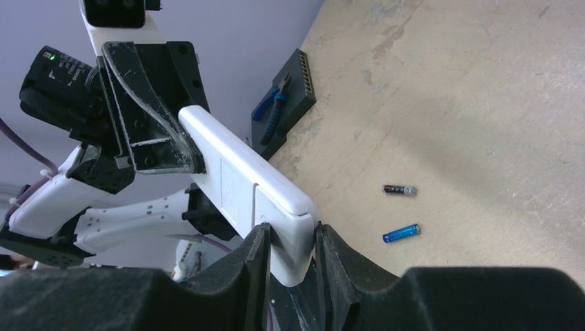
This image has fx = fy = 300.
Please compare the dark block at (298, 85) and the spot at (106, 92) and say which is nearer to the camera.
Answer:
the spot at (106, 92)
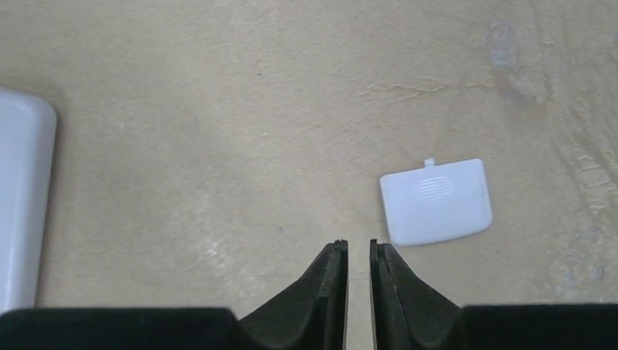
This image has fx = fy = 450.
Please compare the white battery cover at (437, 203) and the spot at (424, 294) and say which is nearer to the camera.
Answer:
the spot at (424, 294)
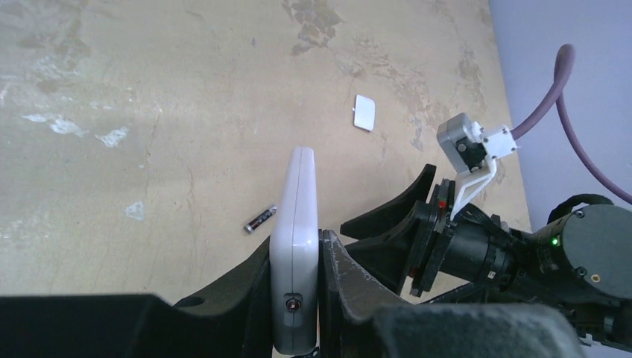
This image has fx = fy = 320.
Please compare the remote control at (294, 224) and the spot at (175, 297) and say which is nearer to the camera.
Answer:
the remote control at (294, 224)
